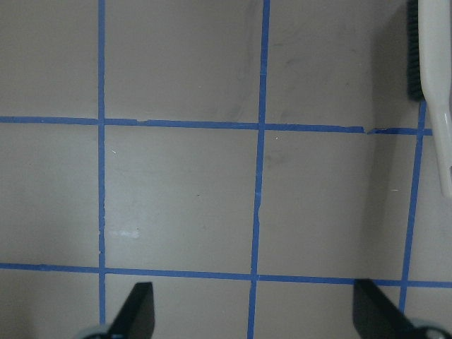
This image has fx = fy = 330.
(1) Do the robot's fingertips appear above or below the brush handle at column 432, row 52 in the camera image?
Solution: below
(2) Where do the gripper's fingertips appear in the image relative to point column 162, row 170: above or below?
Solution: below
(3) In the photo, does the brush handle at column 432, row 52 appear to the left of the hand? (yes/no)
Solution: no
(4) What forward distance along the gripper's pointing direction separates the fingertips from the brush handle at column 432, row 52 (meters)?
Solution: 0.279 m
